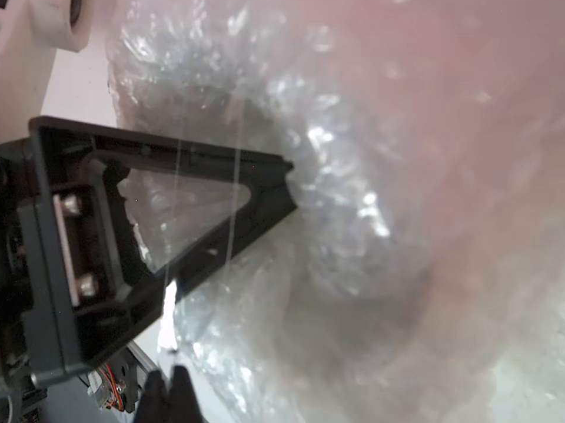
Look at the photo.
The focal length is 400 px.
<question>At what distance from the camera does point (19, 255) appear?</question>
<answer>It's about 10.9cm away.</answer>
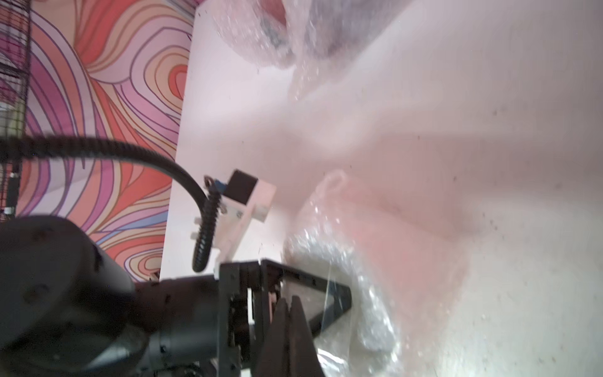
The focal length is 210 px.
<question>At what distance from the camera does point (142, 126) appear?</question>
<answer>It's about 55.9cm away.</answer>
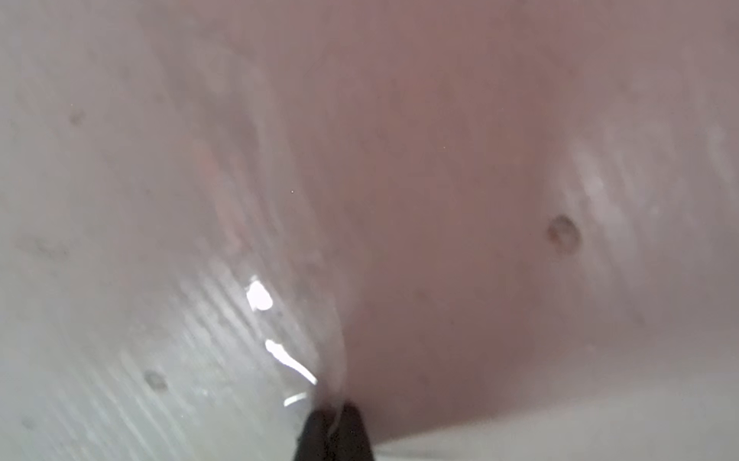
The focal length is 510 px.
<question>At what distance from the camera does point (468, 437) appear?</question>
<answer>It's about 10.0cm away.</answer>
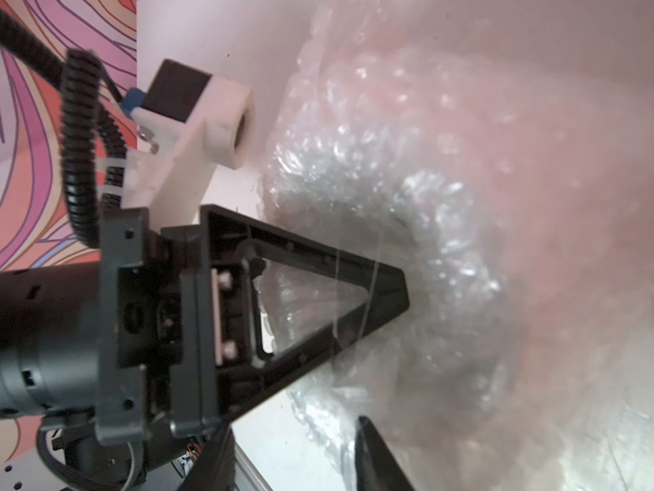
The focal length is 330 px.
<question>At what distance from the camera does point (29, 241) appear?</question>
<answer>It's about 49.0cm away.</answer>
